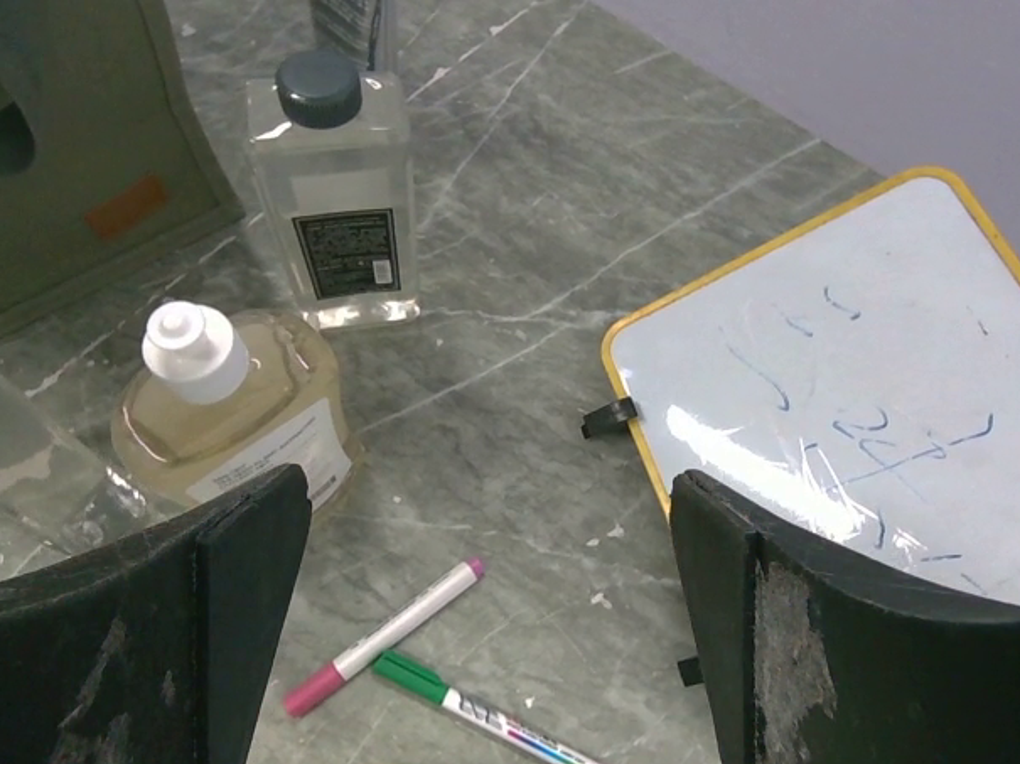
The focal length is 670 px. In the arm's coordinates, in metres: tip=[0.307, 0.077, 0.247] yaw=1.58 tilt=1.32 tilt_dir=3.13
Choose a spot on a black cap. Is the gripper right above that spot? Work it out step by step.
Black cap: at (321, 93)
Where the gripper would land: (471, 611)
Offset right in the image ≈ -0.074 m
Offset up in the image ≈ 0.186 m
Image right, in the arm's axes = (cos(yaw), sin(yaw)) = (cos(1.58), sin(1.58)) = (-0.009, 1.000)
Image up, in the arm's axes = (-sin(yaw), cos(yaw)) = (-1.000, -0.009)
Move = offset right * image right + offset up * image up = -0.074 * (-0.009, 1.000) + 0.186 * (-1.000, -0.009) = (-0.185, -0.076) m
New position = tip + move = (0.307, 0.077) + (-0.185, -0.076) = (0.122, 0.001) m
Distance to move = sqrt((-0.185)^2 + (-0.076)^2) = 0.200 m
Lined up (within 0.02 m)? 0.200 >= 0.02, so no
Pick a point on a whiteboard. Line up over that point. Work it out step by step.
Whiteboard: at (848, 375)
Where the gripper would land: (471, 611)
Offset right in the image ≈ 0.193 m
Offset up in the image ≈ 0.112 m
Image right, in the arm's axes = (cos(yaw), sin(yaw)) = (cos(1.58), sin(1.58)) = (-0.009, 1.000)
Image up, in the arm's axes = (-sin(yaw), cos(yaw)) = (-1.000, -0.009)
Move = offset right * image right + offset up * image up = 0.193 * (-0.009, 1.000) + 0.112 * (-1.000, -0.009) = (-0.114, 0.192) m
New position = tip + move = (0.307, 0.077) + (-0.114, 0.192) = (0.193, 0.269) m
Distance to move = sqrt((-0.114)^2 + 0.192^2) = 0.223 m
Lined up to begin with (within 0.02 m)? 0.223 >= 0.02, so no
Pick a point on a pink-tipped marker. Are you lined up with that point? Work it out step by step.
Pink-tipped marker: at (466, 574)
Where the gripper would land: (471, 611)
Offset right in the image ≈ -0.004 m
Offset up in the image ≈ 0.019 m
Image right, in the arm's axes = (cos(yaw), sin(yaw)) = (cos(1.58), sin(1.58)) = (-0.009, 1.000)
Image up, in the arm's axes = (-sin(yaw), cos(yaw)) = (-1.000, -0.009)
Move = offset right * image right + offset up * image up = -0.004 * (-0.009, 1.000) + 0.019 * (-1.000, -0.009) = (-0.019, -0.004) m
New position = tip + move = (0.307, 0.077) + (-0.019, -0.004) = (0.288, 0.073) m
Distance to move = sqrt((-0.019)^2 + (-0.004)^2) = 0.019 m
Lined up (within 0.02 m)? 0.019 < 0.02, so yes
